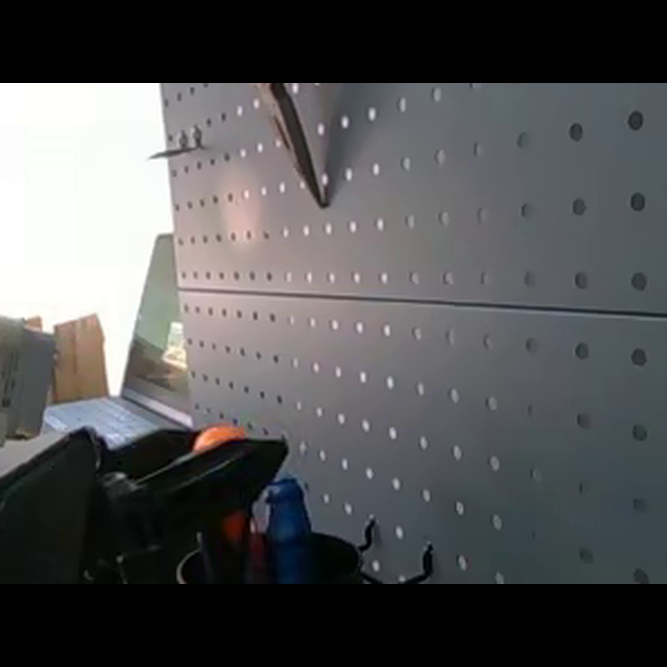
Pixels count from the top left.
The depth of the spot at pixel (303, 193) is 0.482 metres.
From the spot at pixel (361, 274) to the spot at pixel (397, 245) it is 0.037 metres.
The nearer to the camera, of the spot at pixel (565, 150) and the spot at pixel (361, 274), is the spot at pixel (565, 150).
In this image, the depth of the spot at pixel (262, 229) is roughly 0.536 metres.
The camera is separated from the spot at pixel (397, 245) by 0.404 metres.
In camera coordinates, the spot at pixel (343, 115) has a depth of 0.436 metres.
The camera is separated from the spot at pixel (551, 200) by 0.311 metres.
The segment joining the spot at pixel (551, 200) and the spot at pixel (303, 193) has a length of 0.197 metres.
